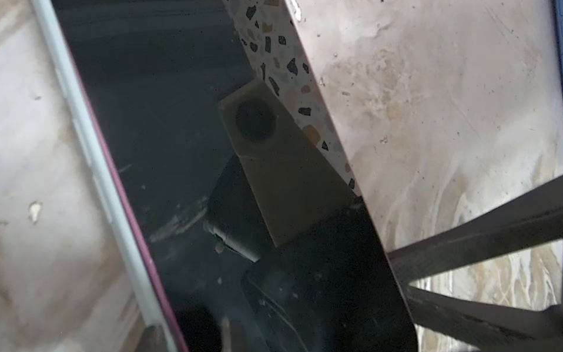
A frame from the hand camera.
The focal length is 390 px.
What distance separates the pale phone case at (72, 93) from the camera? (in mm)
around 88 mm

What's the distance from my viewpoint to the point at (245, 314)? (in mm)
around 117 mm

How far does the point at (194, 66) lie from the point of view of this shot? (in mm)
around 113 mm

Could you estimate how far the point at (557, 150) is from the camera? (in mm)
around 289 mm

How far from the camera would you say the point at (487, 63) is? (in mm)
around 240 mm

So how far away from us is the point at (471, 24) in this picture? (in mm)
around 232 mm

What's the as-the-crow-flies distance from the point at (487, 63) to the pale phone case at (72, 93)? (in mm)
around 225 mm

